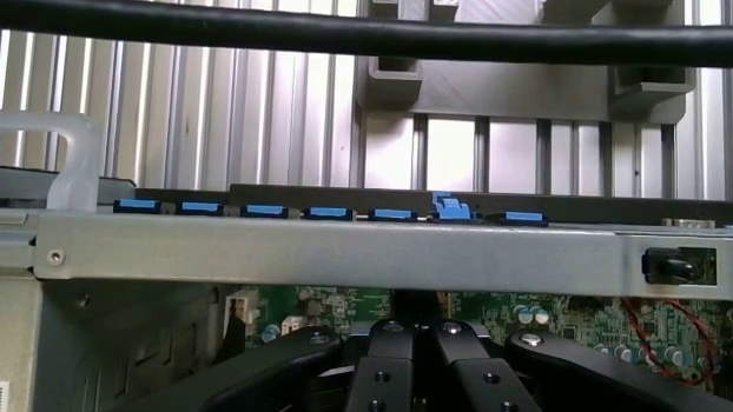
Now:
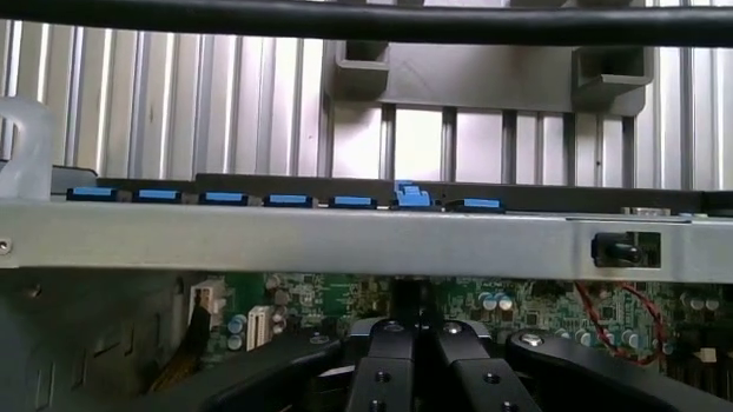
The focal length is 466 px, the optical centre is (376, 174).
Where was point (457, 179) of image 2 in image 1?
[491, 189]
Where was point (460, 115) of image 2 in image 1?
[493, 125]
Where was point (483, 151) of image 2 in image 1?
[517, 160]
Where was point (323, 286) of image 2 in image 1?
[356, 297]
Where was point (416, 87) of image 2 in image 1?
[448, 97]
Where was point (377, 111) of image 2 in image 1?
[409, 121]
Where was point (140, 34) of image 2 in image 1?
[177, 48]
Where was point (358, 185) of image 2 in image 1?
[393, 196]
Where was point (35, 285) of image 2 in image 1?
[84, 295]
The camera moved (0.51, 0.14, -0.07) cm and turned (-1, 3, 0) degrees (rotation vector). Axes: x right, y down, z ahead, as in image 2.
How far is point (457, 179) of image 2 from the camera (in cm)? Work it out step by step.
Same point in image 1: (491, 189)
Lens distortion: small
Corrected for the turn = (491, 189) rotated by (1, -3, 0) degrees = (465, 181)
Disparity in x = 465 − 457 = 8 px, too small to triangulate
Estimated depth ≈ 29.7 cm
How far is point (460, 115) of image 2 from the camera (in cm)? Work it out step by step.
Same point in image 1: (493, 125)
Lens distortion: small
Corrected for the turn = (493, 125) rotated by (1, -3, 0) degrees = (468, 117)
Disparity in x = 468 − 460 = 8 px, too small to triangulate
Estimated depth ≈ 30.1 cm
